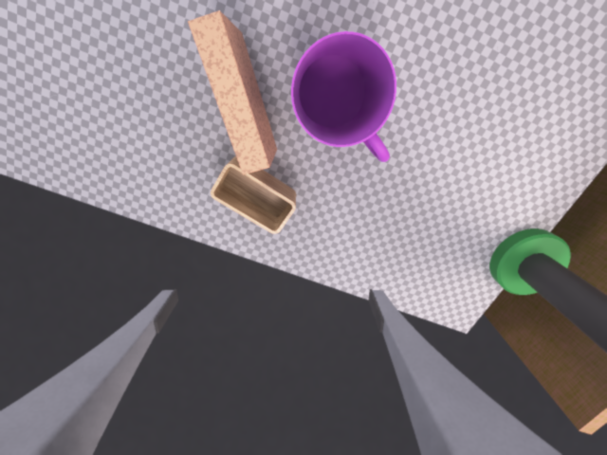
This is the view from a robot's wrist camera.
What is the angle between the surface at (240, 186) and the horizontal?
0°
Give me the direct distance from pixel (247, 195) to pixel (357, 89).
7 inches
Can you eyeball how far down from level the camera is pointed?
66°
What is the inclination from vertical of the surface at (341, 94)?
90°
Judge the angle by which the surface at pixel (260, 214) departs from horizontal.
90°
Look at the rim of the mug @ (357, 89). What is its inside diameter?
3 inches
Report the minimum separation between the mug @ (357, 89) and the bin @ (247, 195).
3 inches
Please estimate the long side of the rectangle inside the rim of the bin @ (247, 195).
3 inches
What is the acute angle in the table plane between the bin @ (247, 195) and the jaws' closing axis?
33°
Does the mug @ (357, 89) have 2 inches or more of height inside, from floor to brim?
Yes
